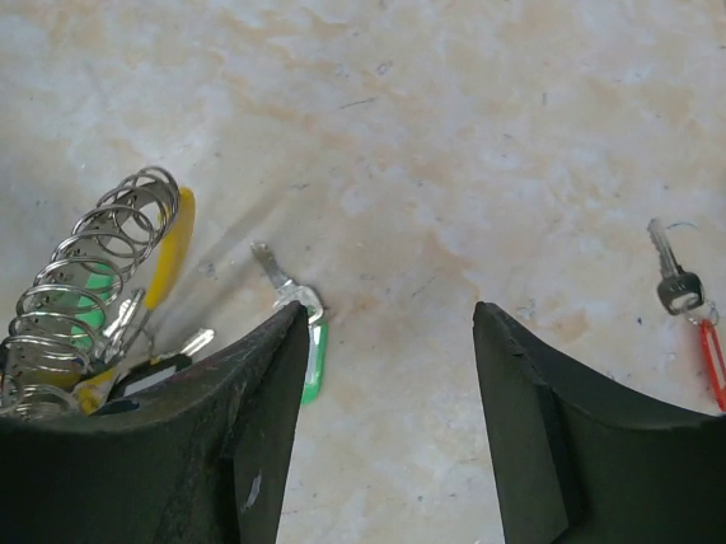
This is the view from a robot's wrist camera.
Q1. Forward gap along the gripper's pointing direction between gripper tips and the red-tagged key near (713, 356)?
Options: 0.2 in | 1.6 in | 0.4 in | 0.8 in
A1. 1.6 in

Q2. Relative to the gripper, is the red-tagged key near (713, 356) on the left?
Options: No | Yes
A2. No

